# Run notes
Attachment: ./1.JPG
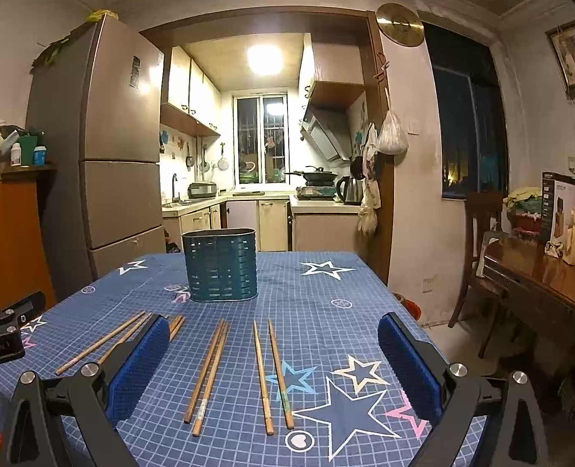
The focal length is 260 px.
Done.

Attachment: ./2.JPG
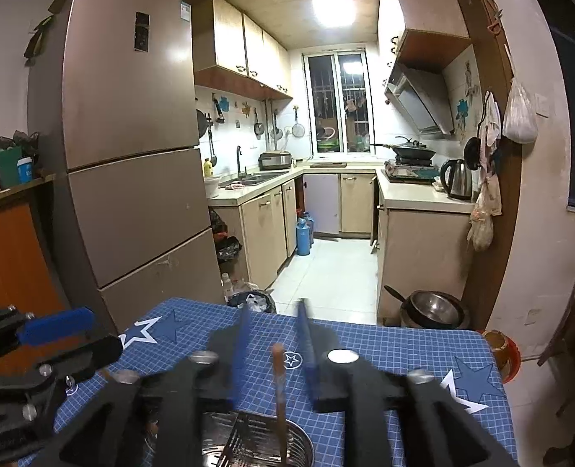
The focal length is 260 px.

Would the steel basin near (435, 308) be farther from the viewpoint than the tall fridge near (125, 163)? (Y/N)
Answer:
Y
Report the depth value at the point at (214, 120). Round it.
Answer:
around 205 centimetres
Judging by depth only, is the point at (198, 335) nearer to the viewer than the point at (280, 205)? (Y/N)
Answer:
Y
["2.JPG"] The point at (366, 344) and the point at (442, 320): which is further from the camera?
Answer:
the point at (442, 320)
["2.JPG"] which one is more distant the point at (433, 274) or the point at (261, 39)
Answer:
the point at (261, 39)
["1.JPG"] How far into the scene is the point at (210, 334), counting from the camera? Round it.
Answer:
around 39 centimetres
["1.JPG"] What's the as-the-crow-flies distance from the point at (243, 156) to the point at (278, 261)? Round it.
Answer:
around 312 centimetres
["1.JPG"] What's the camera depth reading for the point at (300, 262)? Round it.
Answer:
around 75 centimetres
